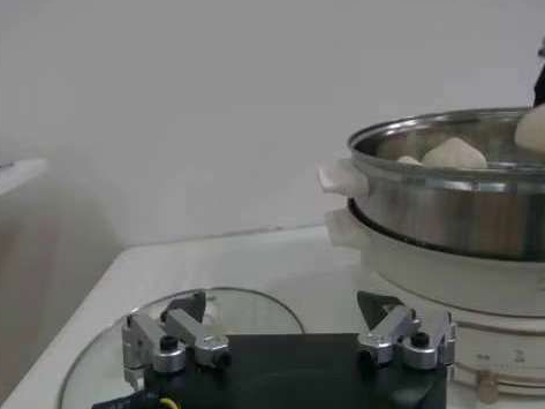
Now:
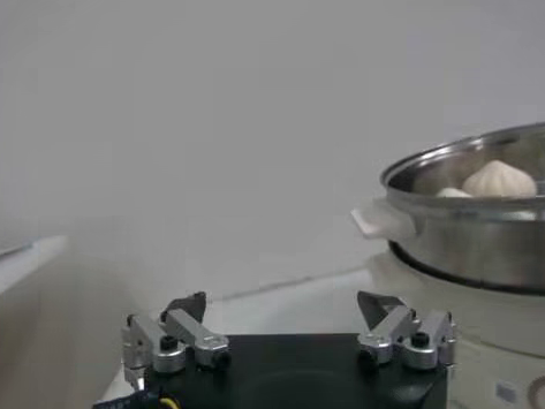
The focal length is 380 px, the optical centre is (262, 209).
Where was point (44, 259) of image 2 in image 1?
[24, 179]
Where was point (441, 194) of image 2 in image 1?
[400, 160]
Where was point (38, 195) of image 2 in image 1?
[21, 115]
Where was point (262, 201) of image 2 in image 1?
[242, 148]
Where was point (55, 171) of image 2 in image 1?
[40, 93]
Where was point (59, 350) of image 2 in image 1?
[34, 269]
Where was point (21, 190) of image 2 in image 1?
[4, 108]
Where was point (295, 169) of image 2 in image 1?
[278, 122]
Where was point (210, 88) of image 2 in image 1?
[203, 28]
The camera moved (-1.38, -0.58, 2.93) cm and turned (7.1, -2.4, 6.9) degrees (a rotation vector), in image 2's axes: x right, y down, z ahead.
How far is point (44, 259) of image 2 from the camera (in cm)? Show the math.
Same point in image 1: (24, 179)
Lens distortion: small
Corrected for the turn = (24, 179) rotated by (-7.1, 2.4, -6.9) degrees = (46, 253)
Disparity in y = 253 - 259 = -6 px, too small to triangulate
Estimated depth: about 53.5 cm
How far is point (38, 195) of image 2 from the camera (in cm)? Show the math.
Same point in image 1: (21, 115)
Lens distortion: small
Corrected for the turn = (21, 115) rotated by (-7.1, 2.4, -6.9) degrees = (40, 193)
Disparity in x = 40 - 38 = 2 px, too small to triangulate
Estimated depth: about 66.7 cm
